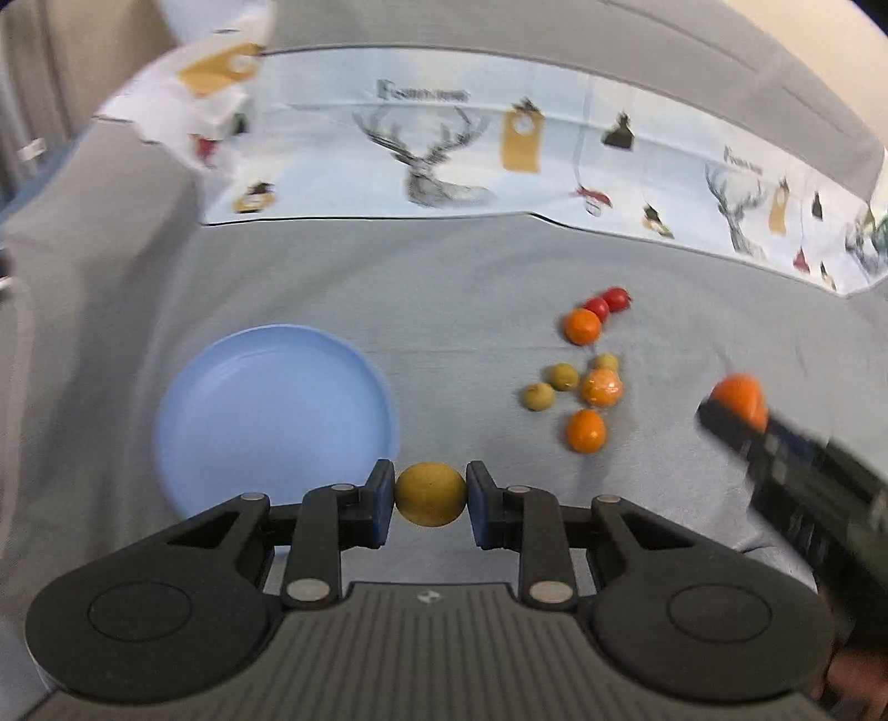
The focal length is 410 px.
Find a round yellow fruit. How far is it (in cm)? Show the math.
Location: (430, 495)
Edges: (430, 462), (430, 527)
Size in pixels = 527 - 462 = 65 px
Physical size ≈ 2.2 cm
Depth = focal length * physical size / size in pixels = 410 * 2.2 / 65 = 13.9 cm
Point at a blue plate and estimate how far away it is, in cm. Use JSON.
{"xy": [233, 438], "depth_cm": 30.2}
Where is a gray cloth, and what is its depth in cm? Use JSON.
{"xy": [444, 289], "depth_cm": 42.8}
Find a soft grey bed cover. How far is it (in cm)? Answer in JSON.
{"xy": [472, 278], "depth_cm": 44.2}
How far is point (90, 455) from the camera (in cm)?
23.6
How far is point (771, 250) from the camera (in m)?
0.616
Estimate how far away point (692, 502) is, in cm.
32.9
